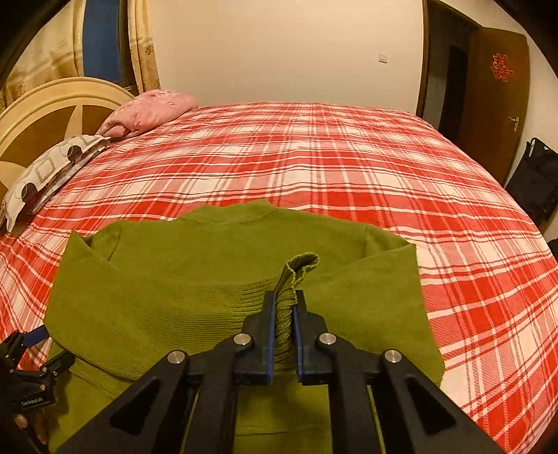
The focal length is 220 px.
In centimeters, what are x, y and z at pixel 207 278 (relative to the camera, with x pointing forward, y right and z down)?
(18.1, -6.8, 3.5)

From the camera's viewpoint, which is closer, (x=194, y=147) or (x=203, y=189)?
(x=203, y=189)

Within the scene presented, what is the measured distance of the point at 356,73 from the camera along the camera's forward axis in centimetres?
133.9

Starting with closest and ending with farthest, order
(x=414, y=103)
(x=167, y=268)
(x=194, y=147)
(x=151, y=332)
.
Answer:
1. (x=151, y=332)
2. (x=167, y=268)
3. (x=194, y=147)
4. (x=414, y=103)

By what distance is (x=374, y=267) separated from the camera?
0.18 metres

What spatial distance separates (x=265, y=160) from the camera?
0.37 meters

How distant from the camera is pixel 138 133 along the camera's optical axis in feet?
2.29

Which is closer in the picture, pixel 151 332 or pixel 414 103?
pixel 151 332

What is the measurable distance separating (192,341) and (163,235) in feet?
0.48

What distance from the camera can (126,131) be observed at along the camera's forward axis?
65.2 cm

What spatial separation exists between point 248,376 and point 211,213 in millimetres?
220

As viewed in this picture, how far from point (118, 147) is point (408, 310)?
0.91m

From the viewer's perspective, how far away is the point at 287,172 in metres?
0.33

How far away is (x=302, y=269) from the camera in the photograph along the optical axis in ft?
0.45

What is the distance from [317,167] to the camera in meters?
0.34

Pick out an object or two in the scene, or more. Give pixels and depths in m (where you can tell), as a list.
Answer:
- brown wooden door [495, 98]
- rounded cream-and-brown headboard [45, 112]
- olive-green knitted sweater [195, 293]
- red-and-white plaid sheet [314, 157]: 0.370 m
- pink crumpled pillow [150, 112]: 0.738 m

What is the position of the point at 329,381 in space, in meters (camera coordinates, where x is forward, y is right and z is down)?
(0.062, 0.016, 0.050)

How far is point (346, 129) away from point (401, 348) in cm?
55.5
